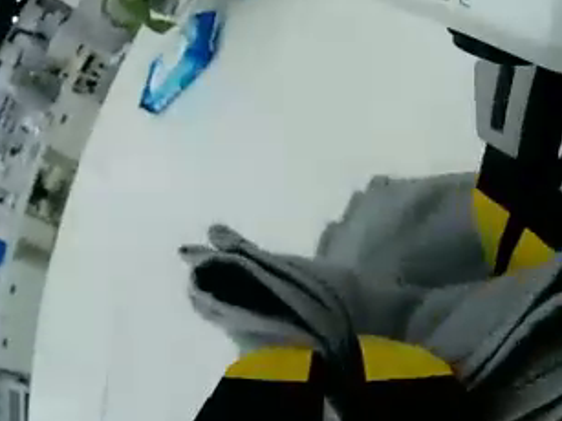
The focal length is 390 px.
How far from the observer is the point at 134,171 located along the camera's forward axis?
0.596 meters

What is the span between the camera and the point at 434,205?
0.202 meters

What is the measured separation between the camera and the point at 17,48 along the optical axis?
441.8cm

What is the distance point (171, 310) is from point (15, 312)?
93.07 inches

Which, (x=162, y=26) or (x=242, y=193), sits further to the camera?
(x=162, y=26)

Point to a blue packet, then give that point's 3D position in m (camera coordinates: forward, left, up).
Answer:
[176, 61], at (0.527, 0.158, 0.215)

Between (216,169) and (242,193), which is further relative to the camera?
(216,169)

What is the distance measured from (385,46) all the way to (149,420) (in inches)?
17.28

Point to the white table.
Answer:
[277, 134]

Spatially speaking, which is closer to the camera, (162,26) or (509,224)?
(509,224)

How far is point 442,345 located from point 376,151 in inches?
6.46

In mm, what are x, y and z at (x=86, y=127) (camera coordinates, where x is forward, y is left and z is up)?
(2436, 1376, 546)

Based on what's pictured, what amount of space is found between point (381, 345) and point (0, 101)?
6337mm

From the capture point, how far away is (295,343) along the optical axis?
10.7 cm

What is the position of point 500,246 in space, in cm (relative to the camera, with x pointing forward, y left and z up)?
(14.3, -9.1, -1.7)

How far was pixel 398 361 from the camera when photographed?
3.63 inches

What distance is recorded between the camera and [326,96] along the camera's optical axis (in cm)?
31.3

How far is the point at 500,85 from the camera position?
112mm

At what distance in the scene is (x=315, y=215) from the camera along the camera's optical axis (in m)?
0.281

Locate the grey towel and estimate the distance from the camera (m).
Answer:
[506,299], 0.114 m
